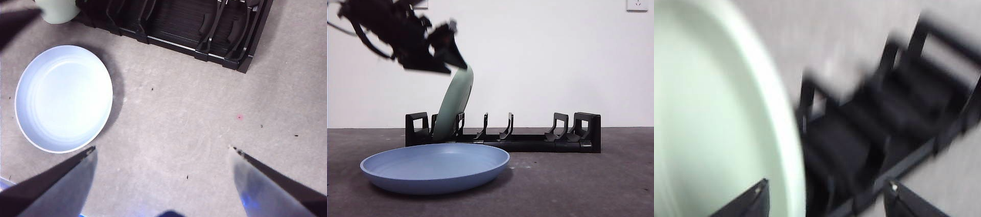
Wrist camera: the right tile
(1) quick check: the rack at pixel 898,110 left or right of the tool tip
Solution: right
(2) What's the camera's distance to the green plate at pixel 698,110? Answer in cm.
Solution: approximately 22.3 centimetres
(3) How far away along the pointing direction is the rack at pixel 898,110 from the gripper fingertips? Answer in cm.
Solution: approximately 24.2 centimetres
(4) If the gripper were to line up with the green plate at pixel 698,110, would it shift left or right?
Solution: left
